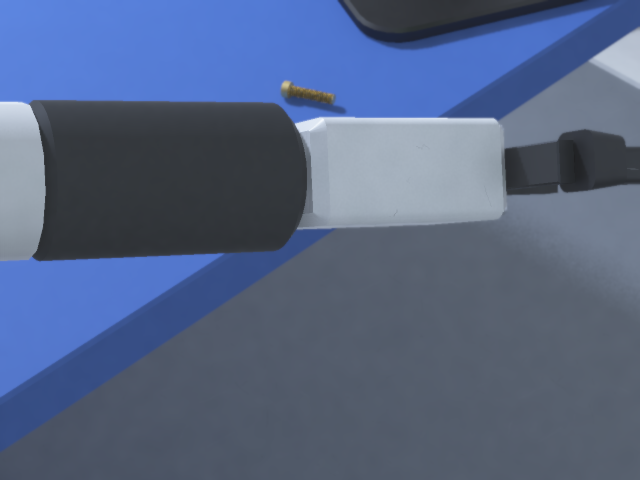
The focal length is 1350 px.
Guess how far the bolt at pixel (306, 93) is from the lens. Answer: 73.3 centimetres
Guess how far the spot at pixel (287, 300) is from the lens. Answer: 186.4 centimetres
Guess how far the spot at pixel (355, 387) is from the lens. Answer: 173.7 centimetres
Guess how far the spot at pixel (289, 90) is from the lens. Answer: 73.5 centimetres
Guess how far the spot at pixel (45, 320) is from the lens. Answer: 61.5 centimetres
Guess how far the spot at pixel (431, 27) is from the lens. Answer: 77.5 centimetres
Could you check which is nearer to the camera, the spot at pixel (510, 191) or the spot at pixel (475, 26)? Answer: The spot at pixel (510, 191)
I want to know how far the spot at pixel (289, 90) is from the bolt at pixel (306, 93). Answer: 1.0 centimetres
